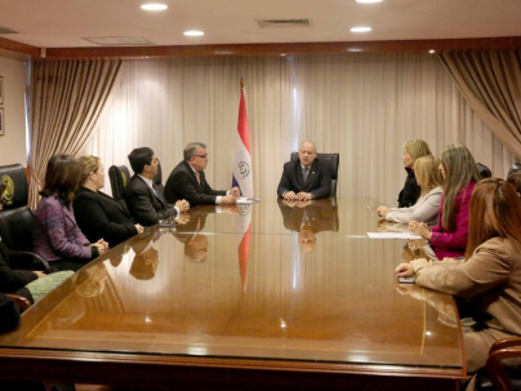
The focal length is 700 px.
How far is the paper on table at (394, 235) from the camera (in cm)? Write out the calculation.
Endpoints: (367, 235), (420, 236)
Physical span ~ 31.0 cm
Span in pixels = sqrt((420 - 367)**2 + (236 - 235)**2) = 53 px
Depth = focal length * physical span / span in pixels = 700 * 31.0 / 53 = 409.4 cm
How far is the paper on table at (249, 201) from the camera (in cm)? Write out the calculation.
Endpoints: (236, 200), (259, 202)
Physical span ~ 19.2 cm
Span in pixels = sqrt((259 - 236)**2 + (202 - 200)**2) = 23 px
Depth = focal length * physical span / span in pixels = 700 * 19.2 / 23 = 584.3 cm
